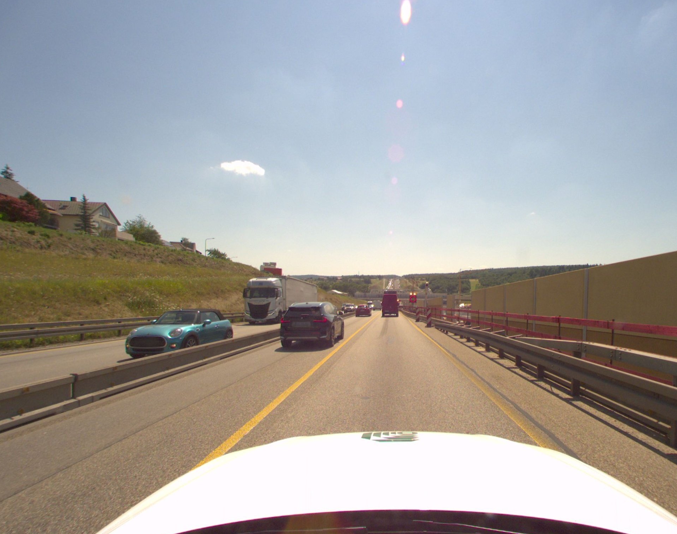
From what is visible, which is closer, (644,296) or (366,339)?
(644,296)

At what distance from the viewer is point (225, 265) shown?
263 ft

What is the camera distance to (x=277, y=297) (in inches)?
1116

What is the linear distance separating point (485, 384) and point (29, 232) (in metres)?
52.3

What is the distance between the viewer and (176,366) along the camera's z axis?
815cm

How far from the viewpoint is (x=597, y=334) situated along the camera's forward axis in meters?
11.7

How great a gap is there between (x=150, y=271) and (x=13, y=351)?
135ft

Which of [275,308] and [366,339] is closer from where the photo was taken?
[366,339]

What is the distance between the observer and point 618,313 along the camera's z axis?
34.8 ft

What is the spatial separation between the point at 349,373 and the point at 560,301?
495 inches

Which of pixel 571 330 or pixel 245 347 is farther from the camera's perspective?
pixel 571 330

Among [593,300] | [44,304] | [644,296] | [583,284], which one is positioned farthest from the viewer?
[44,304]

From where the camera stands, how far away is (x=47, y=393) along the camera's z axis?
5.35 meters

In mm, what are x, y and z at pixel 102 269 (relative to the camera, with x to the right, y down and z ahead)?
(-24454, 529, 40218)

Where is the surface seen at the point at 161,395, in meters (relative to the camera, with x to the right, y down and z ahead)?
(-2.96, 2.18, 6.13)

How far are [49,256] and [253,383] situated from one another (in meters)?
45.1

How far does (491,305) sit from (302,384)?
75.2ft

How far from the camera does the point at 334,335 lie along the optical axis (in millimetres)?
12973

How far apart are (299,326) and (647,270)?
11.1 metres

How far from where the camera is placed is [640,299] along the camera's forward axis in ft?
31.6

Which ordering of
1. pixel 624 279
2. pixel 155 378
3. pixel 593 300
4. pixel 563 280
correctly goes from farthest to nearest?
pixel 563 280, pixel 593 300, pixel 624 279, pixel 155 378

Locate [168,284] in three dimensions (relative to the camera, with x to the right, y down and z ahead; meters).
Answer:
(-15.34, 1.80, 34.17)

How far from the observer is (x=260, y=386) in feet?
21.1
